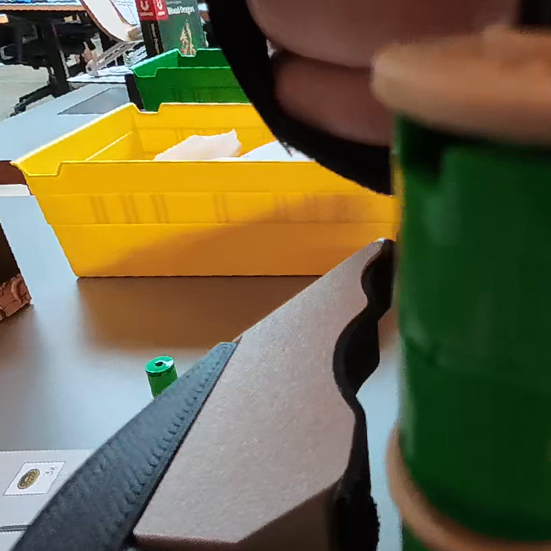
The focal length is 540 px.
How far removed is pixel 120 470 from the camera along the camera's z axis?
8.0 centimetres

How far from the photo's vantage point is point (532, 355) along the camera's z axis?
0.115ft

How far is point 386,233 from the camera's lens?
421 millimetres

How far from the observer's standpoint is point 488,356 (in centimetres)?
3.7

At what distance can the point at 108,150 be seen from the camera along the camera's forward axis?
1.868 feet

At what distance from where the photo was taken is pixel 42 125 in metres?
0.94

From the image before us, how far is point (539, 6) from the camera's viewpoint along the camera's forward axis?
3.8cm

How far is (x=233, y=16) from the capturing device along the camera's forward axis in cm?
10.8
